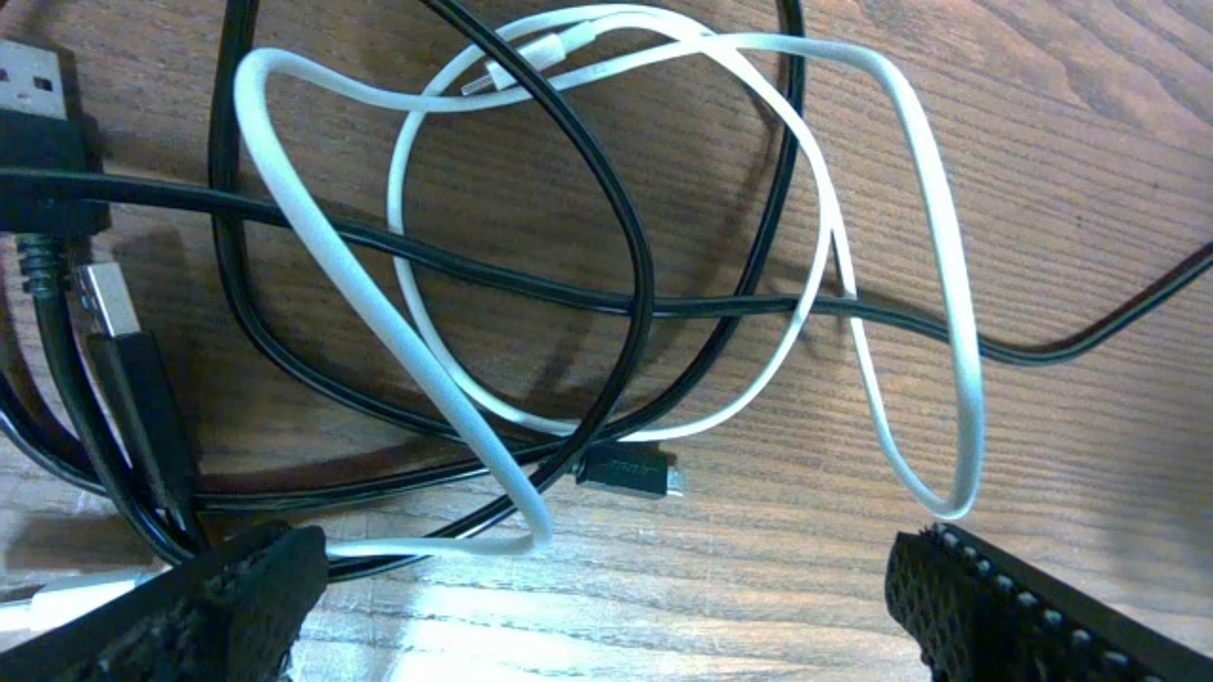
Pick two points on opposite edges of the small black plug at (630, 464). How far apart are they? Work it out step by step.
Real size ≈ 1.1 cm
Edge pixels: (627, 493), (633, 446)
Apparent size = √((633 - 627)² + (493 - 446)²) = 47 px
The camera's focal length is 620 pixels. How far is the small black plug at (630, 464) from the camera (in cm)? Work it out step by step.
Distance = focal length × real size / apparent size = 620 × 1.1 / 47 = 14.5 cm
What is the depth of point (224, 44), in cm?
11.8
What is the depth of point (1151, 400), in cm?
21.1
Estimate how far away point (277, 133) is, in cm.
12.3
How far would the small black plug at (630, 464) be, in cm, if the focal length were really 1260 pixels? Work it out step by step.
Distance = focal length × real size / apparent size = 1260 × 1.1 / 47 = 29.5 cm
